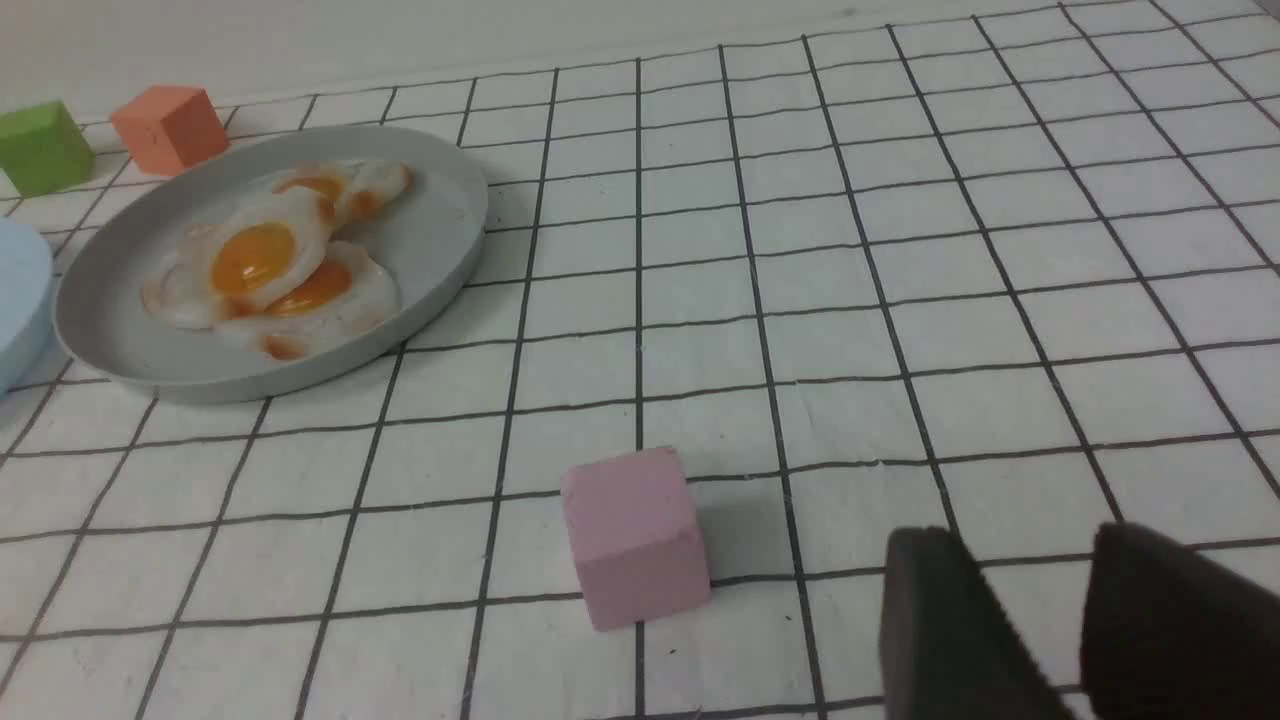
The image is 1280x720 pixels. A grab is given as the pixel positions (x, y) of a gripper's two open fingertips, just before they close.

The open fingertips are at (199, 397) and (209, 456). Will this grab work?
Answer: No

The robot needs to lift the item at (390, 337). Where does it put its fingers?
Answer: [[342, 335], [380, 391]]

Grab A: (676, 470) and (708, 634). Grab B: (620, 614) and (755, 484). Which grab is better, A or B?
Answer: A

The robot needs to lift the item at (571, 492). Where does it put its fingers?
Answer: [[544, 580], [733, 534]]

